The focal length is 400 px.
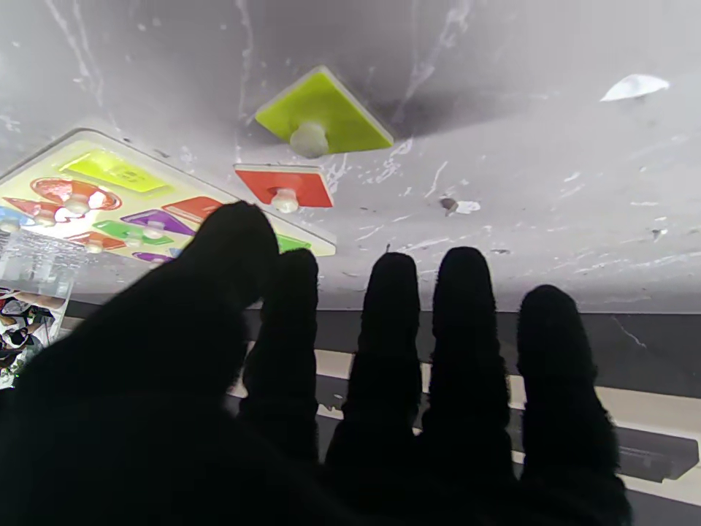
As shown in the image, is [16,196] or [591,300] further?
[591,300]

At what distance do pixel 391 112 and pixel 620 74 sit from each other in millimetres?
69

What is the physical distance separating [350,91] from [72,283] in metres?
0.674

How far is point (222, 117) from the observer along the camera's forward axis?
0.500 ft

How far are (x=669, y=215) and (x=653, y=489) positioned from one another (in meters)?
0.363

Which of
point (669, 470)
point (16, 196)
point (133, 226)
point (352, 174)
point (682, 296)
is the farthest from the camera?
point (669, 470)

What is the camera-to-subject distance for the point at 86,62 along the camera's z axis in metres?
0.128

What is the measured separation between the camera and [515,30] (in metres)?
0.104

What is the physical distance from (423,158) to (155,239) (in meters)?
0.237

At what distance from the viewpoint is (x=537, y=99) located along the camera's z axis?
0.129 meters

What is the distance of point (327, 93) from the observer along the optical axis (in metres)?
0.131

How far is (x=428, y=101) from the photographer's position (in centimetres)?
13.4

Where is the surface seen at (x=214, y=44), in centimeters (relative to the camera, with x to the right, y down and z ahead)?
(-4.1, -6.5, 11.6)

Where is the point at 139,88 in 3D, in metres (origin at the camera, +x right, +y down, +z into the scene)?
(-0.076, -0.062, 0.138)

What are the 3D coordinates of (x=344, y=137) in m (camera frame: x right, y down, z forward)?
(-0.003, -0.049, 0.156)

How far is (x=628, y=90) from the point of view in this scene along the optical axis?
12.2cm

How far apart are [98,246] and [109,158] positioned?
0.622ft

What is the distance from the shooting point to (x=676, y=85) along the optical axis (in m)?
0.119

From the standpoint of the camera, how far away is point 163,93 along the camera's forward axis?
0.141 meters

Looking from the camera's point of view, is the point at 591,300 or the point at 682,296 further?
the point at 591,300

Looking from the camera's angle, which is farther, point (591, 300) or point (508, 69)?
point (591, 300)

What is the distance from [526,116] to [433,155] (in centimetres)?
3.9

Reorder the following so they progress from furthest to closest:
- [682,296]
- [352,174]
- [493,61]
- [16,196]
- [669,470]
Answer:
1. [669,470]
2. [682,296]
3. [16,196]
4. [352,174]
5. [493,61]
